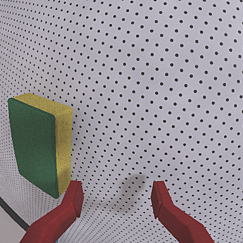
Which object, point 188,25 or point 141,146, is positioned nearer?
point 188,25

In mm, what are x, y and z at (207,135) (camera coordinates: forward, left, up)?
(121, -70, -11)

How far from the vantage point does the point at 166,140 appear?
137mm

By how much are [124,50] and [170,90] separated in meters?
0.05

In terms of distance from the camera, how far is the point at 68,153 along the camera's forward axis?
0.17m

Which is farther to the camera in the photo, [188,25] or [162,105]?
[162,105]

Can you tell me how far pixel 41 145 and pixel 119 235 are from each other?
183 millimetres

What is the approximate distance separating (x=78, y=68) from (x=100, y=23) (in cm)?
4.6

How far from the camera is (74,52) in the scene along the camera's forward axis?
0.14 meters

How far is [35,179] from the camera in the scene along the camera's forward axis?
0.18m

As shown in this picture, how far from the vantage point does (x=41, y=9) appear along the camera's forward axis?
0.449ft

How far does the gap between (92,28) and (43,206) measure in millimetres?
319

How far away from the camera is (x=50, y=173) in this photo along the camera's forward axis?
6.31 inches

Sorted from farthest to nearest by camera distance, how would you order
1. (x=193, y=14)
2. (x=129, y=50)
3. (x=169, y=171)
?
(x=169, y=171) > (x=129, y=50) > (x=193, y=14)

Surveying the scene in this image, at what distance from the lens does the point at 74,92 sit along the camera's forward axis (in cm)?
15.5

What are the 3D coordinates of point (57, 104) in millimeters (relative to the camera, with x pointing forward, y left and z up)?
(160, 66, 18)

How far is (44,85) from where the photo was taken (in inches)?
6.55
